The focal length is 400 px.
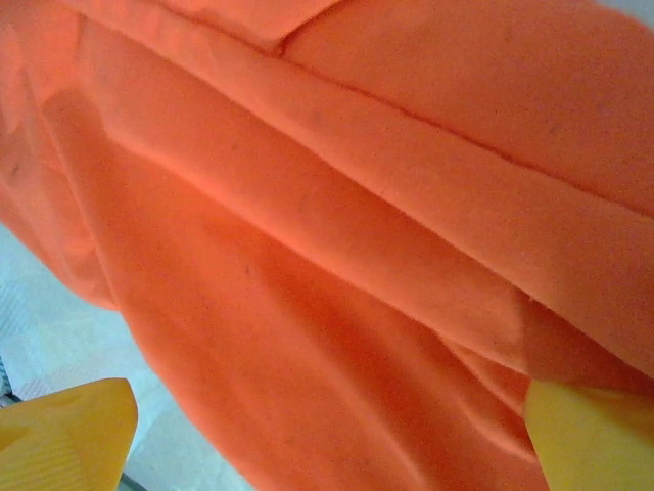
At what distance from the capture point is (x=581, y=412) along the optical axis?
2.90 inches

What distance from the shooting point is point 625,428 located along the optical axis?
6.6cm

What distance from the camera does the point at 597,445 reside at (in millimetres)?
70

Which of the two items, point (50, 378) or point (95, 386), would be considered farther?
point (50, 378)

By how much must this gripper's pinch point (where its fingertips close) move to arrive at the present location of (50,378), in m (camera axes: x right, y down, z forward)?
(-0.314, 0.117, 0.365)

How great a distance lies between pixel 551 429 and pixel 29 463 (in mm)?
96

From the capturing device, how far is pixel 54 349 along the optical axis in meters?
0.423

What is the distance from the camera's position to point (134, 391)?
336 millimetres

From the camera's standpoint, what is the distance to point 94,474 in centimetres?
7.9

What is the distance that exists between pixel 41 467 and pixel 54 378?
0.477 metres

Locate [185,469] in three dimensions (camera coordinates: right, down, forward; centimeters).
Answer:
(-11.0, 17.9, 32.1)

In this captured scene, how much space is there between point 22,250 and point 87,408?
0.406m

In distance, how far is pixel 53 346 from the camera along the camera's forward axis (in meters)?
0.420

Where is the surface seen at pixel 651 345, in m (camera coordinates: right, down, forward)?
(0.063, 0.019, 0.077)

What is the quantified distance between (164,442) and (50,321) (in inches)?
7.35

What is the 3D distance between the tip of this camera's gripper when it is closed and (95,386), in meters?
0.051

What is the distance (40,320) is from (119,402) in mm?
426

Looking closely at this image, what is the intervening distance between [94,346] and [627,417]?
1.291 feet

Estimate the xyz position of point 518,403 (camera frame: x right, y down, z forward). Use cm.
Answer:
(5.0, 4.0, 10.2)

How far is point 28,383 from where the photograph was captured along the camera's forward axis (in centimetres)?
51.5

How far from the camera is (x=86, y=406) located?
0.077m
